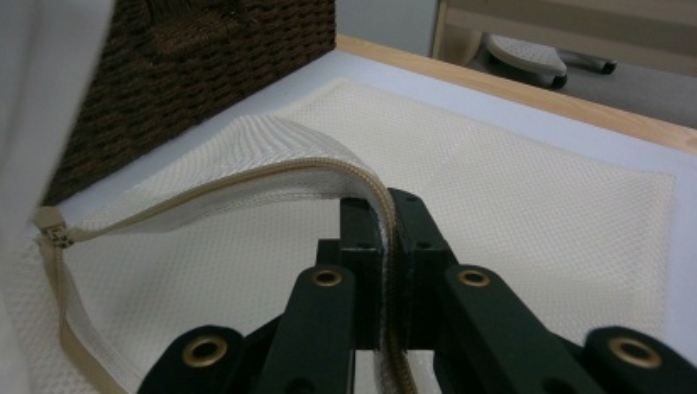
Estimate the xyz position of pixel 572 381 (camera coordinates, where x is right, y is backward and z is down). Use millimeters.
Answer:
(29, -48, 24)

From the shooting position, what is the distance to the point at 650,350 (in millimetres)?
56

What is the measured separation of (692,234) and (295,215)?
0.823ft

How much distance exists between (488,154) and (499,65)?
1.655m

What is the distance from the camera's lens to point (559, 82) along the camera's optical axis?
5.248 ft

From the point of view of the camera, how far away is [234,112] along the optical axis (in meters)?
0.338

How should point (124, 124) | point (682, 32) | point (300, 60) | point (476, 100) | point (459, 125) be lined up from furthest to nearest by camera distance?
1. point (682, 32)
2. point (300, 60)
3. point (476, 100)
4. point (459, 125)
5. point (124, 124)

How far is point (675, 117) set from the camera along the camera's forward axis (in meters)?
1.403

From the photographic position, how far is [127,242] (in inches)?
8.86

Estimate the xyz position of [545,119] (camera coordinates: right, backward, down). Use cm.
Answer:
(17.7, -33.0, -7.0)

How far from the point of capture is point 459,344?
0.065m

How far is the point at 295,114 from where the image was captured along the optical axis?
334 mm

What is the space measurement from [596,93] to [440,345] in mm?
1815

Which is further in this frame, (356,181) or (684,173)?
(684,173)

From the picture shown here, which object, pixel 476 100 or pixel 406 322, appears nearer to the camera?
pixel 406 322

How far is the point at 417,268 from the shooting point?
0.258ft

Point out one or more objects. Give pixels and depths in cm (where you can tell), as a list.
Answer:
- mesh bag (511, 213)
- beige zipper (242, 178): 15.3 cm

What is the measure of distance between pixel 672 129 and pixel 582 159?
0.464 feet
